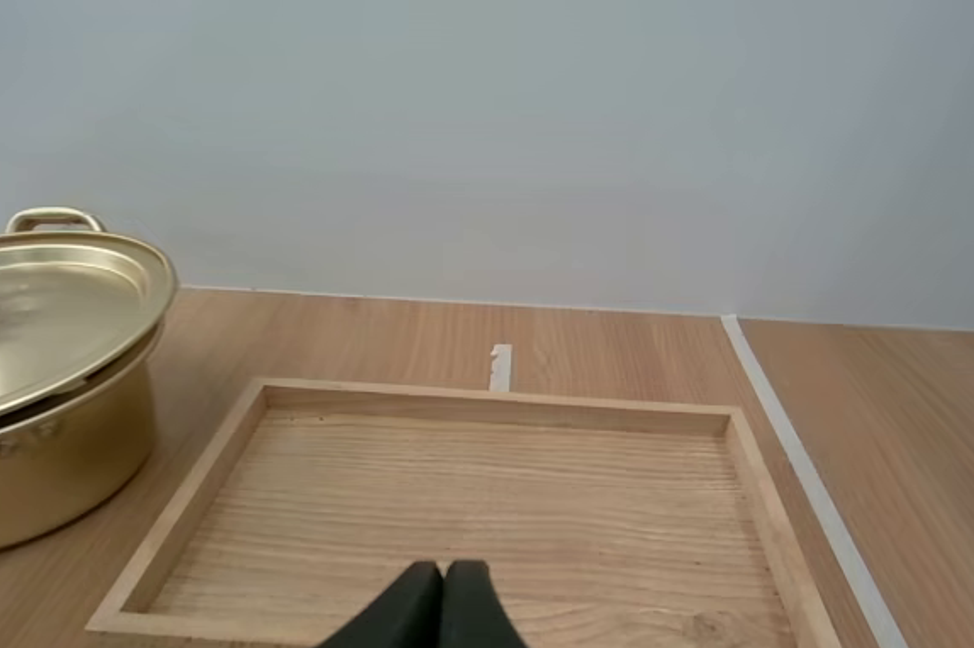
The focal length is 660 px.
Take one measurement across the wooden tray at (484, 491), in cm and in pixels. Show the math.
True size ≈ 26.1 cm
Edge pixels: (155, 523), (805, 564)
Apparent size = sqrt((805 - 155)^2 + (564 - 523)^2) = 651 px
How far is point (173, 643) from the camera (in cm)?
22.2
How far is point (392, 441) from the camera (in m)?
0.33
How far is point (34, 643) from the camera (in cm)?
24.2
